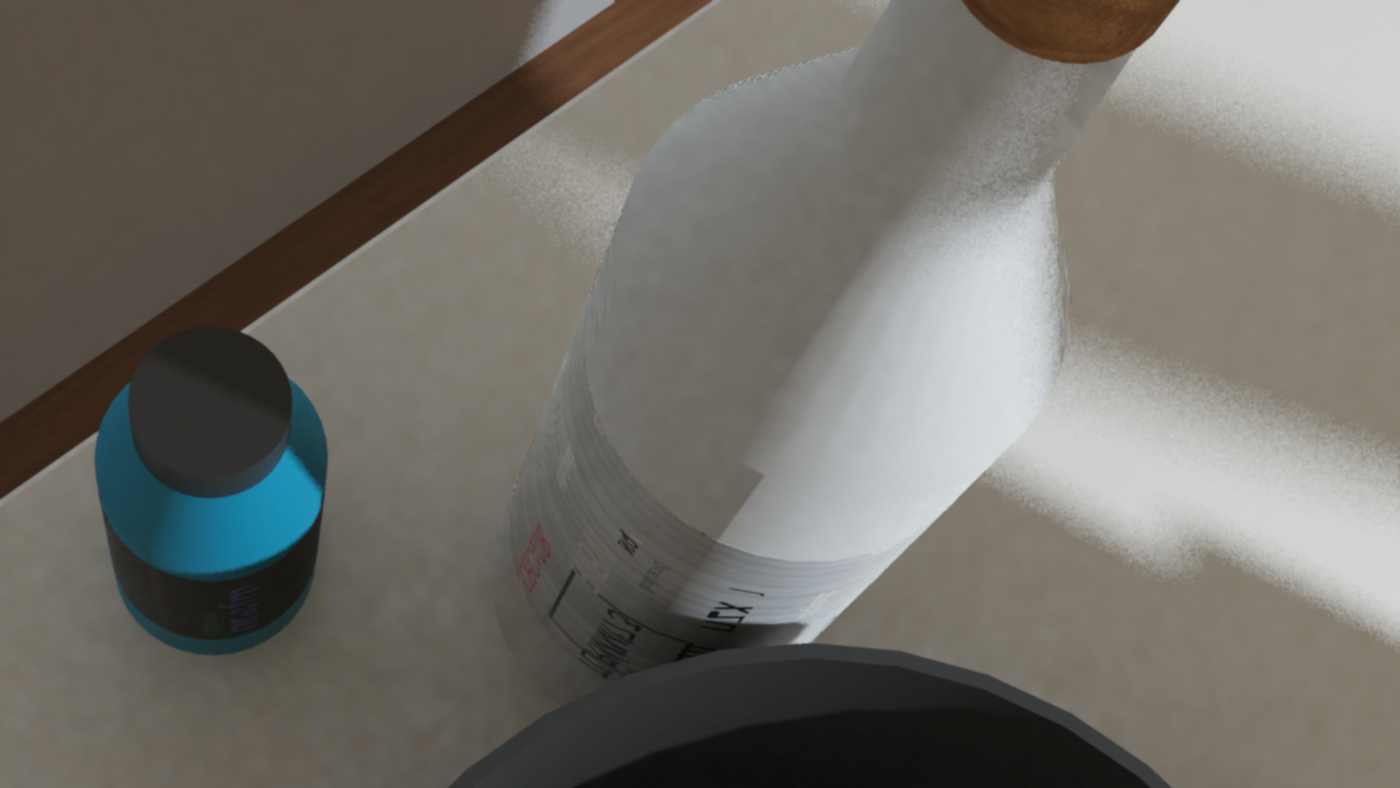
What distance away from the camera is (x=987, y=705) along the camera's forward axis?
0.413 metres

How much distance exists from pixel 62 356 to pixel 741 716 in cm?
82.9

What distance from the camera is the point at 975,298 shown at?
31.0cm

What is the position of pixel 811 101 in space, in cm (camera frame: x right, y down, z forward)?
(1.6, -4.2, 30.8)

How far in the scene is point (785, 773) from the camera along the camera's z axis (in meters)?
0.490

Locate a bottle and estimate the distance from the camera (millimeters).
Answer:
[212,492], 407 millimeters

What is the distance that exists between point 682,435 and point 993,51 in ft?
0.338

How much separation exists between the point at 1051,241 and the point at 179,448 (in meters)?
0.171

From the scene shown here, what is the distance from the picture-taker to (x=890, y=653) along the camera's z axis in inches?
15.95

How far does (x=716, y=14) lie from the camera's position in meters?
0.580

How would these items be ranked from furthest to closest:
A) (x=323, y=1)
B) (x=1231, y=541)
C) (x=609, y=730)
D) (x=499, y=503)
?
(x=323, y=1), (x=1231, y=541), (x=499, y=503), (x=609, y=730)

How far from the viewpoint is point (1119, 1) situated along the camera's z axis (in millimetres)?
242

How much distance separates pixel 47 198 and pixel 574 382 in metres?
0.692

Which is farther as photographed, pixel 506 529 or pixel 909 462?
pixel 506 529

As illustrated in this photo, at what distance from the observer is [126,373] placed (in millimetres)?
1221

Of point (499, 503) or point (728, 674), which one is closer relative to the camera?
point (728, 674)

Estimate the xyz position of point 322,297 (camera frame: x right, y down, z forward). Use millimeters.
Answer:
(-93, -24, 530)

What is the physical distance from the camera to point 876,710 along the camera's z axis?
43.3cm
